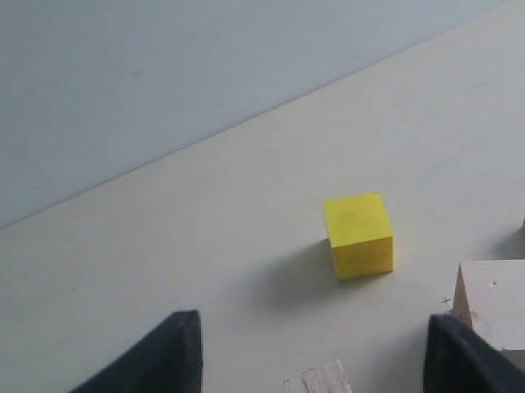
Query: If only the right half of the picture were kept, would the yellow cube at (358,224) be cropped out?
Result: No
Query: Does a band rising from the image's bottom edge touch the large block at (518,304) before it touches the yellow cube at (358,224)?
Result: Yes
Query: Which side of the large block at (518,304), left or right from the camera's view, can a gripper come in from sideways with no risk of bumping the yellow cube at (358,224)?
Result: Right
